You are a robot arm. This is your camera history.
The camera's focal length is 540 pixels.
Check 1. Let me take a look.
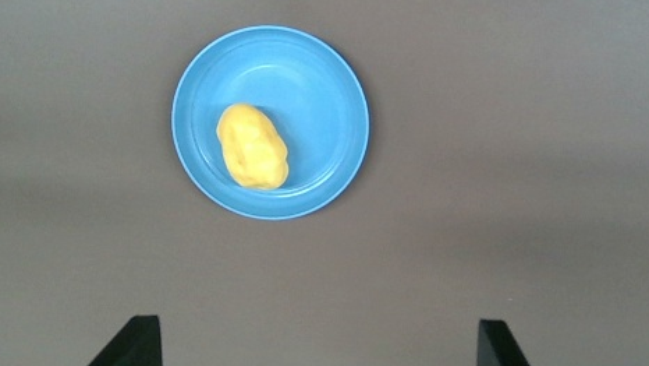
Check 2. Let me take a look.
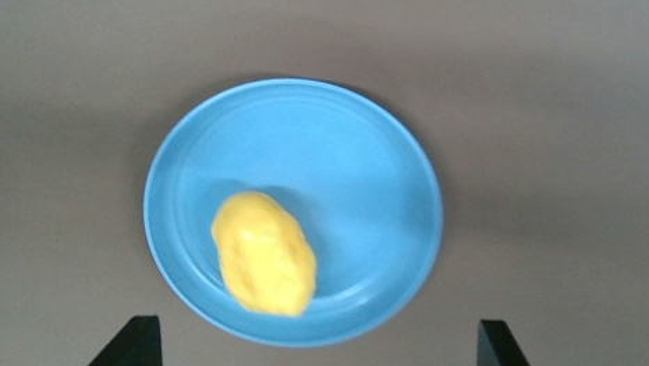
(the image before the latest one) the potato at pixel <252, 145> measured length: 3 inches
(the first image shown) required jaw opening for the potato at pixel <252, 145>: 2 inches
